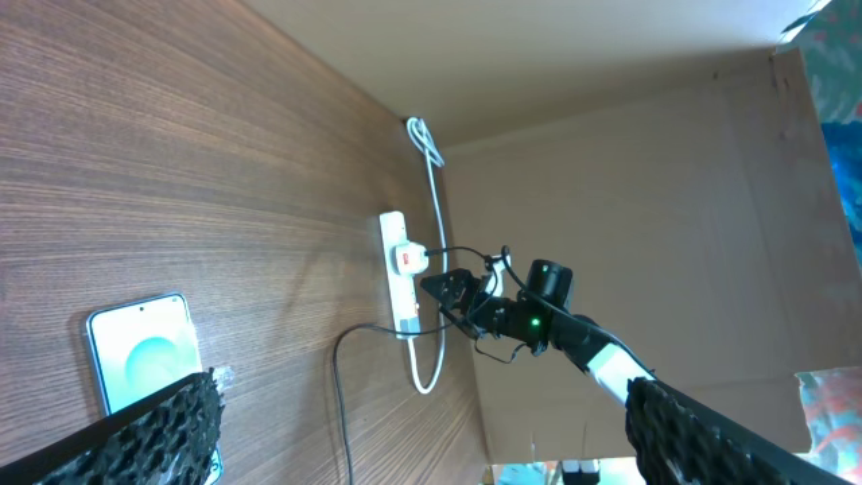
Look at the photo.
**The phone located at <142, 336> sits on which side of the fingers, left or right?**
Left

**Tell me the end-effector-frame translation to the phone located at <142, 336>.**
Left: 19.6 centimeters; down: 11.3 centimeters; forward: 16.5 centimeters

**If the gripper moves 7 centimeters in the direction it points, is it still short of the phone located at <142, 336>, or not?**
Yes

